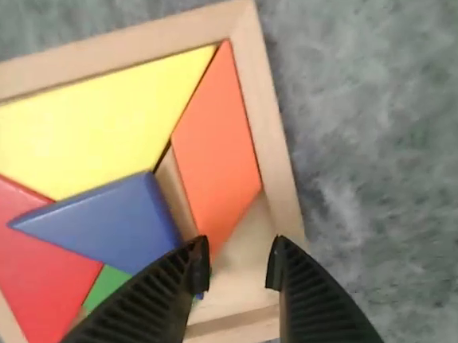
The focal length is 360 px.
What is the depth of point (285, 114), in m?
0.127
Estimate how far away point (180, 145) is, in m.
0.123
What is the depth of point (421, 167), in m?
0.132
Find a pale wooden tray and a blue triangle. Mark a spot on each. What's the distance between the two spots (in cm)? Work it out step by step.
Pale wooden tray: pixel (273, 135), depth ≈ 12.2 cm
Blue triangle: pixel (108, 226), depth ≈ 12.5 cm
Offset across the image ≈ 6.5 cm
Depth offset = 12.5 − 12.2 = 0.3 cm
Distance = √(offset across the image² + depth offset²) = √(6.5² + 0.3²) = 6.5 cm
